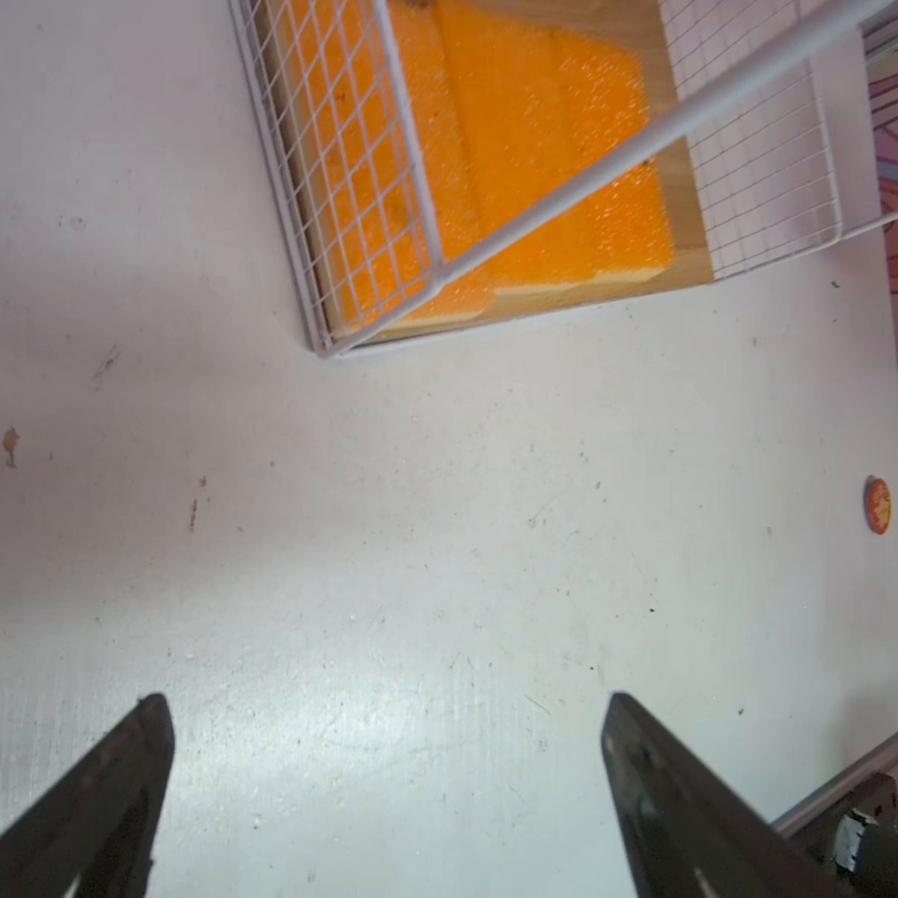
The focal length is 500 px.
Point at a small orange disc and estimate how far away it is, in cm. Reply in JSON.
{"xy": [878, 494], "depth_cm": 47.2}
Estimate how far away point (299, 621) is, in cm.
19.2
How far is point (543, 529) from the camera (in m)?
0.260
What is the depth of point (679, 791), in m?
0.071
